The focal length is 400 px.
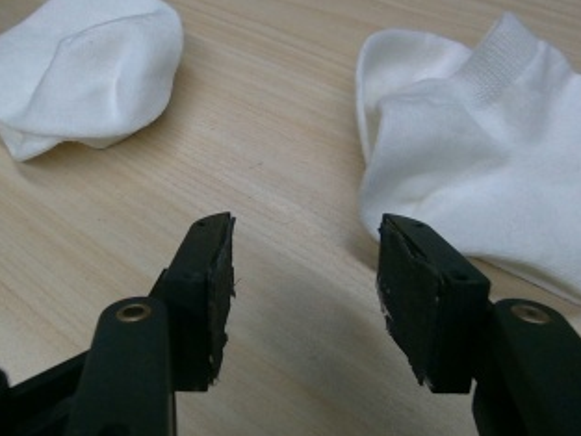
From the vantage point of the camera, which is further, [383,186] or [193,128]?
[193,128]

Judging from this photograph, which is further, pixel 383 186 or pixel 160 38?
pixel 160 38

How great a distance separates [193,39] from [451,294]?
163mm

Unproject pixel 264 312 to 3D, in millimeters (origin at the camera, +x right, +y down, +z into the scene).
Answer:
(-8, 29, 122)

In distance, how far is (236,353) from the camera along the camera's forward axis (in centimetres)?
11.7

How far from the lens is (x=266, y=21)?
0.611 feet

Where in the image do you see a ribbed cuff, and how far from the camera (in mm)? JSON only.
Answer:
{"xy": [498, 60], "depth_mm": 135}

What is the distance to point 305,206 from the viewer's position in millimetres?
139

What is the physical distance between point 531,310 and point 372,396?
0.188ft

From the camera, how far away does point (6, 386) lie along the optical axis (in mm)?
54

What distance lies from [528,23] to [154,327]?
0.659 feet

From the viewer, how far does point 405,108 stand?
0.121 m

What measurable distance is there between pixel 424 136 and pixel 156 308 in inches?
3.54

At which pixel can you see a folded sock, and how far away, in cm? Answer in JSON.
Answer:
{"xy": [80, 60], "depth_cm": 14.1}

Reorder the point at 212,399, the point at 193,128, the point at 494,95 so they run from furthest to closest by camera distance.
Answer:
the point at 193,128
the point at 494,95
the point at 212,399

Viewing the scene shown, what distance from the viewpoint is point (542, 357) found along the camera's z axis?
57 mm

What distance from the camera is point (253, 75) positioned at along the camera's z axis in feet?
0.557

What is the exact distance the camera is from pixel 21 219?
0.139 metres

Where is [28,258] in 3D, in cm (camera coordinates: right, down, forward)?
(-8.9, 1.4, 13.1)
